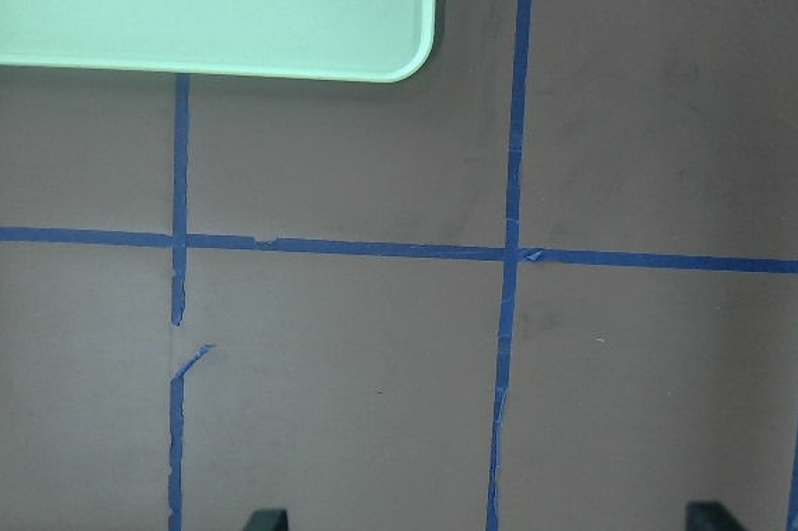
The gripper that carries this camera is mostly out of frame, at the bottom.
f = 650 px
**Question:** displacement to the mint-green rectangular tray near [192, 4], fingertip origin, gripper axes
[cm] Digits only. Positive means right and down and forward.
**Answer:** [-18.4, -22.3, 31.6]

